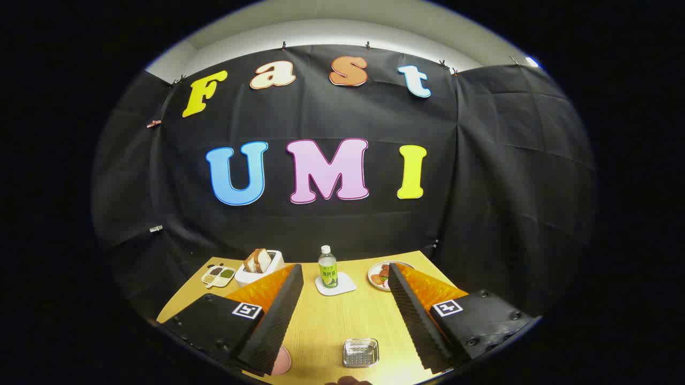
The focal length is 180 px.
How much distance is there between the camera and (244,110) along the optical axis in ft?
2.143

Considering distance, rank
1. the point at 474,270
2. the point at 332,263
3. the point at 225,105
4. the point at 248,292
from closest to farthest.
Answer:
1. the point at 248,292
2. the point at 332,263
3. the point at 225,105
4. the point at 474,270

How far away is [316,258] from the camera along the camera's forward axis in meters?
0.866

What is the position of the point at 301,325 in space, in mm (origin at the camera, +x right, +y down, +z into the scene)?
(-137, 439, 385)

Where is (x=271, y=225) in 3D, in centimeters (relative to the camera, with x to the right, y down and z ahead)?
(-37.1, 14.5, 79.6)

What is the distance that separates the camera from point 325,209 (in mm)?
822

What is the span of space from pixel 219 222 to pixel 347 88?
3.419 feet

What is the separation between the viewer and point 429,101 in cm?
80.1

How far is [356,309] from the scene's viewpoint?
470 millimetres

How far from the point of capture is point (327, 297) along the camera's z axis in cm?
54.0

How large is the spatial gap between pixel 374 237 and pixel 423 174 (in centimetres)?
47.1

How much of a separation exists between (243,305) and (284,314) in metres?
0.029

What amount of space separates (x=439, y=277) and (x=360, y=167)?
65.7 cm

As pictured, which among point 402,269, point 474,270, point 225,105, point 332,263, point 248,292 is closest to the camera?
point 248,292

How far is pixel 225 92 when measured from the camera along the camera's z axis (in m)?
0.595

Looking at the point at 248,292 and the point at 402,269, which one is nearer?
the point at 248,292

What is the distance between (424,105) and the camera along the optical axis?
801 millimetres

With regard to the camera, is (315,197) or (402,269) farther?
(315,197)

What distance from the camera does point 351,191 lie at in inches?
32.30

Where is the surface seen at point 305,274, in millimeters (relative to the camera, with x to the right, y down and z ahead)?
(-185, 385, 711)

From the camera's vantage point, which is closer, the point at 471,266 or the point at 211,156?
the point at 211,156

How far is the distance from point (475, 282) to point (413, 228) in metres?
0.574

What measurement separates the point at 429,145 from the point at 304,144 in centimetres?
65.5
